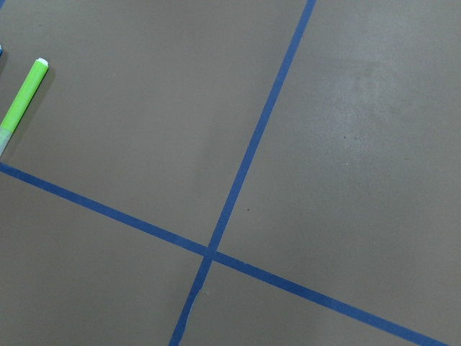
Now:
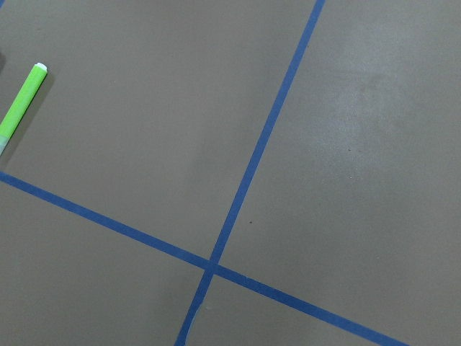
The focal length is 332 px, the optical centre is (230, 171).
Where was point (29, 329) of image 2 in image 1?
[35, 315]
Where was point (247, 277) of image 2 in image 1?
[245, 263]
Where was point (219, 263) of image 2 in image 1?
[217, 250]
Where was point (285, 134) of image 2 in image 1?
[281, 123]
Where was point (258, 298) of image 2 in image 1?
[256, 283]
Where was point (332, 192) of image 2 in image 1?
[328, 178]
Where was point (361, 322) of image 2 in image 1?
[358, 305]
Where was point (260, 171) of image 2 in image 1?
[257, 160]
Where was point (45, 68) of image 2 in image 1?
[46, 63]
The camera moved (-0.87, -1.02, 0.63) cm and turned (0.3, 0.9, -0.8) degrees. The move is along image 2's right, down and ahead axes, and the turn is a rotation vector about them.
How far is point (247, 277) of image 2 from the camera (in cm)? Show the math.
In image 1: (245, 263)
Lens distortion: small
Corrected for the turn = (245, 263) rotated by (-0.3, -0.9, 0.8) degrees = (238, 265)
Disparity in y = 265 − 277 = -12 px
Pixels from centre = 265 − 171 = 94 px
Depth = (focal length × move down − pixels from centre × move ahead) ÷ disparity = (332 × (-1.02) − 94 × 0.63) ÷ (-12) = (-338.64 − 59.22) ÷ (-12) = -397.86 ÷ (-12) = 33.2 cm
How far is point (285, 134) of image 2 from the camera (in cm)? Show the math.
In image 1: (281, 123)
Lens distortion: small
Corrected for the turn = (281, 123) rotated by (-0.3, -0.9, 0.8) degrees = (276, 126)
Disparity in x = 276 − 285 = -9 px, too small to triangulate
Depth ≈ 36.8 cm
